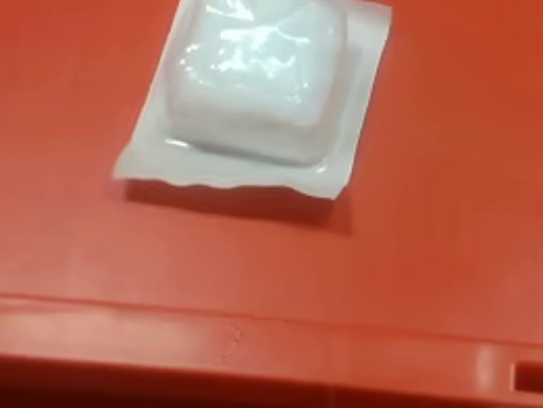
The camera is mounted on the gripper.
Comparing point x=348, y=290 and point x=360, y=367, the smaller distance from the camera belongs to point x=360, y=367.
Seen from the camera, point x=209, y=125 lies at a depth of 0.398 m.
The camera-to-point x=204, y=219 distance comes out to 0.400 m.
